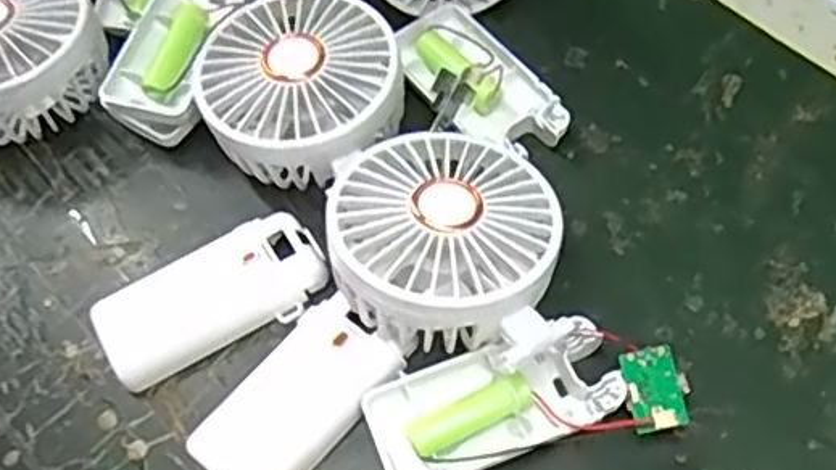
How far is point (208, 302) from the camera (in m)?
0.36
